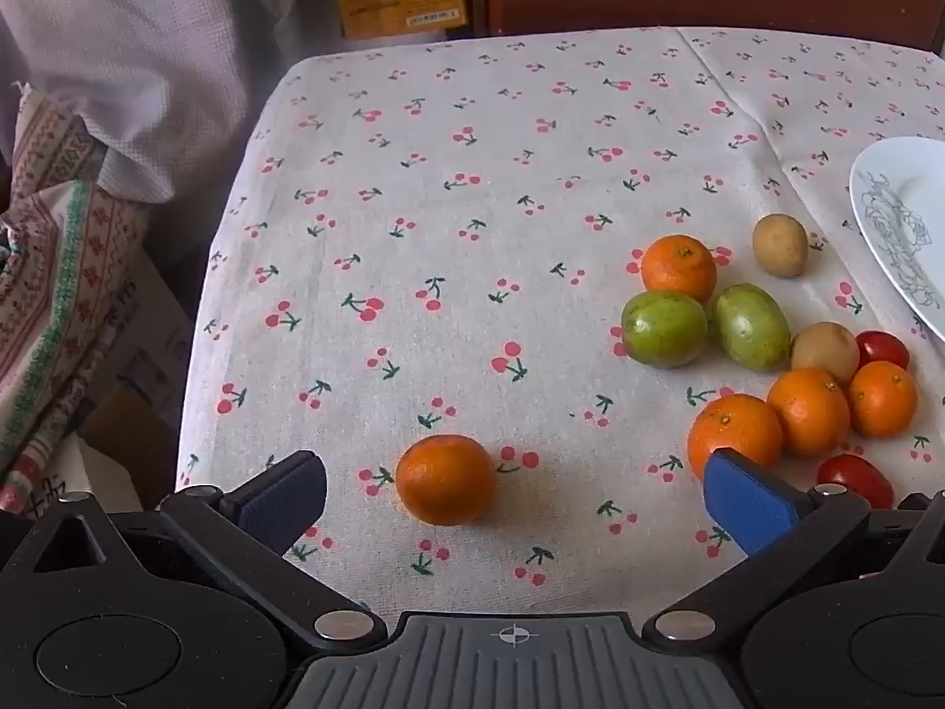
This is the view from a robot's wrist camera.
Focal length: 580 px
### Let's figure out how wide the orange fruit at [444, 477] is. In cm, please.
I'd say 3.1 cm.

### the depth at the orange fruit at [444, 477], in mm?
Around 165 mm.

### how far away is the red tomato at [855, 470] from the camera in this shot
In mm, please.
It's roughly 169 mm from the lens.

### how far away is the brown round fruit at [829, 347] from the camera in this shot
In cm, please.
19.6 cm from the camera.

